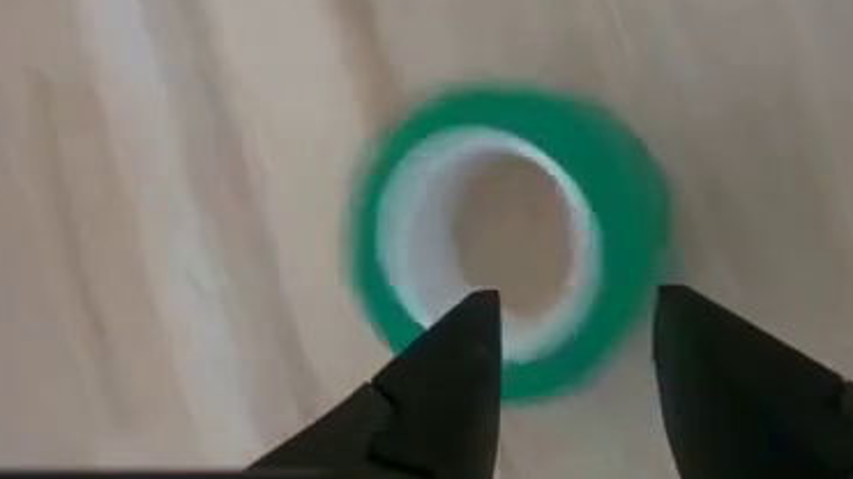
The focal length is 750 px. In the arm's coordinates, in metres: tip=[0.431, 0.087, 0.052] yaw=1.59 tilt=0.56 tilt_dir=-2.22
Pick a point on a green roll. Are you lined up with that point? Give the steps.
Green roll: at (506, 245)
Spot straight below the gripper: (630, 288)
Gap right in the image ~ -0.036 m
Gap up in the image ~ 0.005 m
Image right, in the arm's axes = (cos(yaw), sin(yaw)) = (cos(1.59), sin(1.59)) = (-0.019, 1.000)
Image up, in the arm's axes = (-sin(yaw), cos(yaw)) = (-1.000, -0.019)
Move = gap right * image right + gap up * image up = -0.036 * (-0.019, 1.000) + 0.005 * (-1.000, -0.019) = (-0.004, -0.036) m
Target = tip + move = (0.431, 0.087) + (-0.004, -0.036) = (0.427, 0.051) m
Distance to move = sqrt((-0.004)**2 + (-0.036)**2) = 0.036 m
Lined up (within 0.02 m)? 0.036 >= 0.02, so no
